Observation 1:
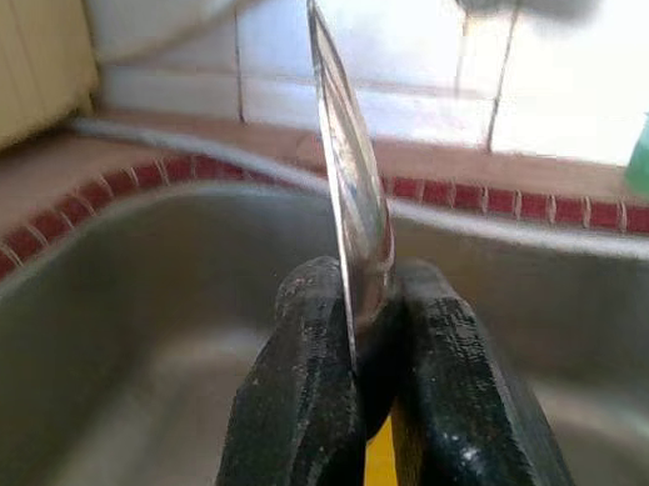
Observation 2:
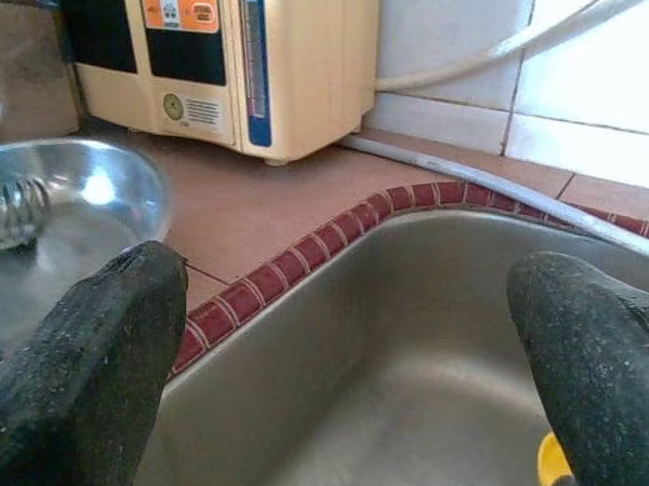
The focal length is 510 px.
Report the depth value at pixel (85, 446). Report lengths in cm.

About 5.9 cm.

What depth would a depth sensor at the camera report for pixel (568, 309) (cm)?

About 7.9 cm.

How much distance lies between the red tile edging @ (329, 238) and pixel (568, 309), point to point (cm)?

About 22.5 cm.

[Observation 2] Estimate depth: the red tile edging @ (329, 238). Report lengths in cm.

About 30.0 cm.

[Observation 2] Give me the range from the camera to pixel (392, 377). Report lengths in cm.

About 37.9 cm.

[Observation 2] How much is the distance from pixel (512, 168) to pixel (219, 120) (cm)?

About 22.7 cm.

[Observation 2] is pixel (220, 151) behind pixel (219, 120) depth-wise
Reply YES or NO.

YES.

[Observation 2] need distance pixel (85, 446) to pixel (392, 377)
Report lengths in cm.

About 33.9 cm.

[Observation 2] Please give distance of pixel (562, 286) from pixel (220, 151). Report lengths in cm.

About 36.1 cm.

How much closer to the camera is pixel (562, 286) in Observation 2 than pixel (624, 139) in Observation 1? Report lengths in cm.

26.1 cm.

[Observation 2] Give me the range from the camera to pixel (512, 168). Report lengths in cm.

About 39.3 cm.

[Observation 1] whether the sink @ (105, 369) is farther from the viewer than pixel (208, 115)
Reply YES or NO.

NO.

